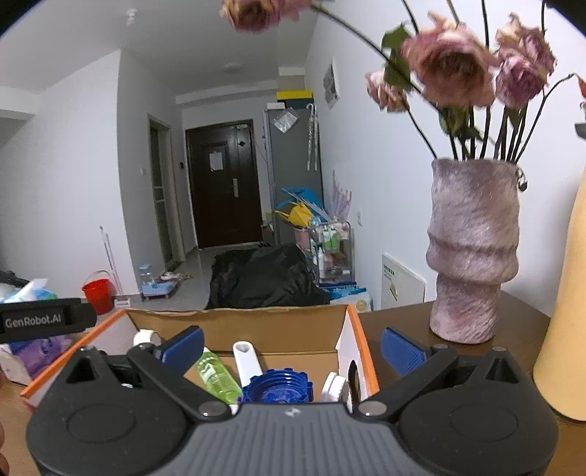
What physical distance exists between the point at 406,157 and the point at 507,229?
827 millimetres

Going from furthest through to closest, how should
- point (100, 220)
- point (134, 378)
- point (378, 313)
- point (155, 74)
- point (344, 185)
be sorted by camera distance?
point (155, 74) > point (100, 220) > point (344, 185) > point (378, 313) > point (134, 378)

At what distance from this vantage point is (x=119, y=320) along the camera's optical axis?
327 millimetres

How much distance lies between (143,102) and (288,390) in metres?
3.552

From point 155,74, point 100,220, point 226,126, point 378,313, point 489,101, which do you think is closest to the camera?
point 489,101

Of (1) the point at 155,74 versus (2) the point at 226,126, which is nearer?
(1) the point at 155,74

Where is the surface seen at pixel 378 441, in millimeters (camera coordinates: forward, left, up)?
(44, -17, -36)

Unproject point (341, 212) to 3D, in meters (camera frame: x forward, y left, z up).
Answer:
(2.092, -0.369, 0.401)

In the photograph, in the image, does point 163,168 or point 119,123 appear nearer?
point 119,123

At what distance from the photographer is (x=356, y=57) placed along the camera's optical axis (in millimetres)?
1202

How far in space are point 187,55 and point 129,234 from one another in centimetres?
222.7

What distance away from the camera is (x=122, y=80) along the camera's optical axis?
1.906 meters

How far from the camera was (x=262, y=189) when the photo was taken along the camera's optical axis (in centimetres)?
440.8

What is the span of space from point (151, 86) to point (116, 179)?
158.6 centimetres

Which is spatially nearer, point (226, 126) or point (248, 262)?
point (248, 262)

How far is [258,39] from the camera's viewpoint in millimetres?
2299

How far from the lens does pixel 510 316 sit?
13.73 inches

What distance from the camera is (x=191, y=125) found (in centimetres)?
393.9

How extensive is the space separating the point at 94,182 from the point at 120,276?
1.001 meters

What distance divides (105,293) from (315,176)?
2.474m

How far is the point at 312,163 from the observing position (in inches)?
106.97

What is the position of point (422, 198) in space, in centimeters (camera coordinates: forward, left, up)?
(88.6, -46.1, 23.6)

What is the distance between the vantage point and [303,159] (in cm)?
269.9
